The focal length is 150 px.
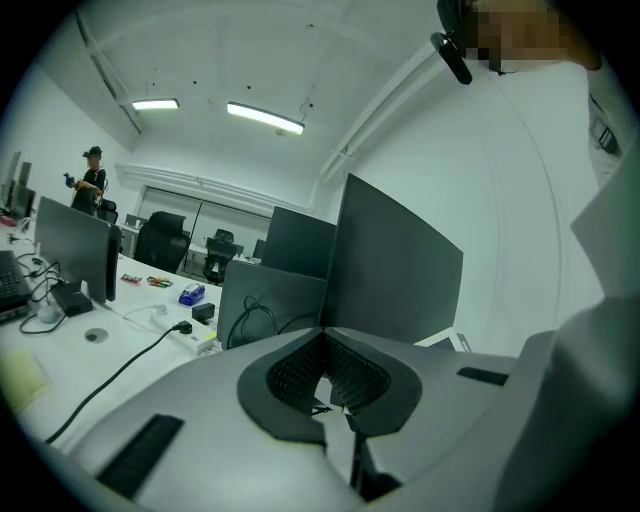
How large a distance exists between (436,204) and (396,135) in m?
1.323

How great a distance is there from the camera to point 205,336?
31.4 centimetres

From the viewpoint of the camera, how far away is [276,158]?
2908mm

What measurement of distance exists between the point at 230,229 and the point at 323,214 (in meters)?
2.150

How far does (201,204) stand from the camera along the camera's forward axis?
2.868 meters

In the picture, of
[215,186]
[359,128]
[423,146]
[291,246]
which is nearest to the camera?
[291,246]

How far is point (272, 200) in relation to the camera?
2.866 m

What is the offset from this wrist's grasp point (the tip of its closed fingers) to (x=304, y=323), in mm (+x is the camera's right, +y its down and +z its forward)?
(-50, 122, 254)

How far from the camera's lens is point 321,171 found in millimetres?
2833

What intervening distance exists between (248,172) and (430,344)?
357.5 cm

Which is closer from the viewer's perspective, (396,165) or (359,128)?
(396,165)

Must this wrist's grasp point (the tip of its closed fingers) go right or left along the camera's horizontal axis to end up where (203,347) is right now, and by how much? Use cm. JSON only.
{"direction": "left", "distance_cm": 30.3}

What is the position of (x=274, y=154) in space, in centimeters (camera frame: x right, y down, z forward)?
(-101.2, -219.1, 285.0)

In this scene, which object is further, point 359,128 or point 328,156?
point 328,156

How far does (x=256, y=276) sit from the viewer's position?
0.327m

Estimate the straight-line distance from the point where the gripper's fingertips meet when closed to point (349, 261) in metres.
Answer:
0.150

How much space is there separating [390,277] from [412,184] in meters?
1.344

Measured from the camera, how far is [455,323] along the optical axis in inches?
24.35

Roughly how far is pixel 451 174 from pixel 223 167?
12.028 feet

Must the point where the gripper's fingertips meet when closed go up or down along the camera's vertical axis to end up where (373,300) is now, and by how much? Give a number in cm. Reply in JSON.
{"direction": "down", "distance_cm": 3.3}

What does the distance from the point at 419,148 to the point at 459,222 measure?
0.958 metres

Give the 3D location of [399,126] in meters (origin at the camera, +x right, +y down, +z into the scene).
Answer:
(1.029, -1.690, 1.487)

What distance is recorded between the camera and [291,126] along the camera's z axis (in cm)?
174.9

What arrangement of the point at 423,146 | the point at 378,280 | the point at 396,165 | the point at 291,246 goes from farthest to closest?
the point at 396,165
the point at 423,146
the point at 291,246
the point at 378,280

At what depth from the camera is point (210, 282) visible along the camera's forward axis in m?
2.439

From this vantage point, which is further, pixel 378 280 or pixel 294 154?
pixel 294 154

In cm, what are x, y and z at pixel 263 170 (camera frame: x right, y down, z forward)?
(-121.6, -179.0, 283.3)
